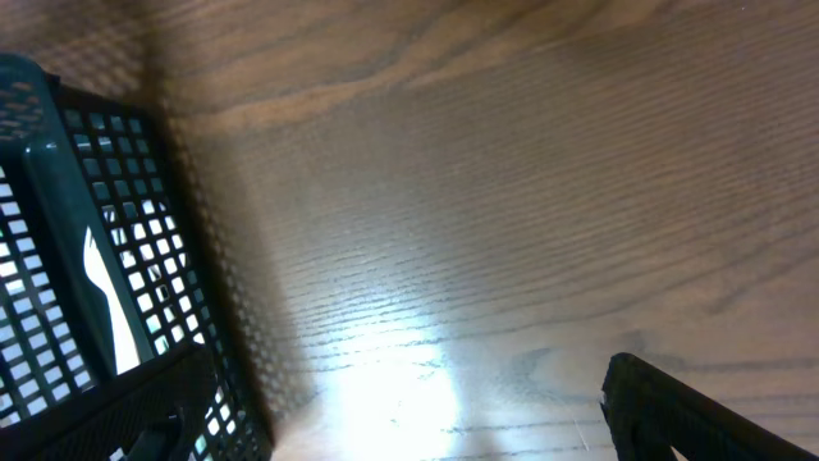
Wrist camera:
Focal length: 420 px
### I want to know how far the black basket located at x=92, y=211 is from the camera.
Estimated at 19.5 cm.

### can u tell if the black basket is left or right of gripper
Looks like left.

